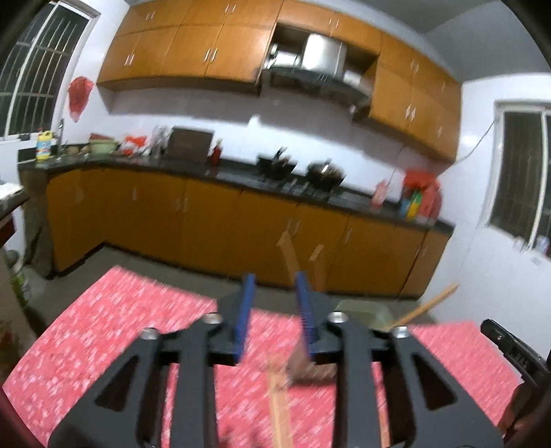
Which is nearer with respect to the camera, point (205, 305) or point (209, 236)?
point (205, 305)

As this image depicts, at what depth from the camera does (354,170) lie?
1874mm

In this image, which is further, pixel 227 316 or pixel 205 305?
pixel 205 305

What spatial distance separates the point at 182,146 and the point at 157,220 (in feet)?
2.424

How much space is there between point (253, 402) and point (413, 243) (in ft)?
5.751

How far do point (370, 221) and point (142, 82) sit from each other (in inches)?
88.72

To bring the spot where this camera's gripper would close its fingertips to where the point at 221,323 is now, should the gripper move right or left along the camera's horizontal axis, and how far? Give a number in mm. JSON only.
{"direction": "left", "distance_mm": 22}

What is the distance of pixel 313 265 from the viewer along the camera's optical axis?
1.512 m

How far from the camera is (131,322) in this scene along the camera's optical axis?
0.300 m

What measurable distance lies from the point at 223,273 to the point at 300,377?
1312mm

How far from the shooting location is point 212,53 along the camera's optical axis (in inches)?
46.38

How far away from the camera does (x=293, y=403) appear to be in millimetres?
243

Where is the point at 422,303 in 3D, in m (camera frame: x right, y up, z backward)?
(1.515, -0.814, -1.684)

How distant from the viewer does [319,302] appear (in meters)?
0.093

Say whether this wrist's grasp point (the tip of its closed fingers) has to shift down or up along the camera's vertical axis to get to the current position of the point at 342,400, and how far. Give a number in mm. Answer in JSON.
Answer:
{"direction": "down", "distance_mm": 17}

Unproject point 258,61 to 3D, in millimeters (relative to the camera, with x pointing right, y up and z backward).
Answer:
(-119, 1186, -1227)

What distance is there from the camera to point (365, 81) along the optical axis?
1.469 m

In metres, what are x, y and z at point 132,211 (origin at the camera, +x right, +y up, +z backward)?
(-1.062, 0.091, -1.321)

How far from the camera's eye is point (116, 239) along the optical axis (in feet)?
4.556

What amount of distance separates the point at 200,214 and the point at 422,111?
2035 mm

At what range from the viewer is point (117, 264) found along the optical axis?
1.279 meters

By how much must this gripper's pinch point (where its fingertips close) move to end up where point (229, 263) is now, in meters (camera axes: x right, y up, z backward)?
(-0.323, -0.249, -1.352)

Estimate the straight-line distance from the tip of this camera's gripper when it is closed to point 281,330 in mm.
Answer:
332

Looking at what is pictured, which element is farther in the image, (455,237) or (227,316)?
(455,237)

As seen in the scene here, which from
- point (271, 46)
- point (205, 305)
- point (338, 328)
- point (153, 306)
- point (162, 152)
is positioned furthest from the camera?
point (162, 152)

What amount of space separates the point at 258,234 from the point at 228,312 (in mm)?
1333

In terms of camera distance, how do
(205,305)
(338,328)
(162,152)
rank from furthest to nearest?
(162,152), (205,305), (338,328)
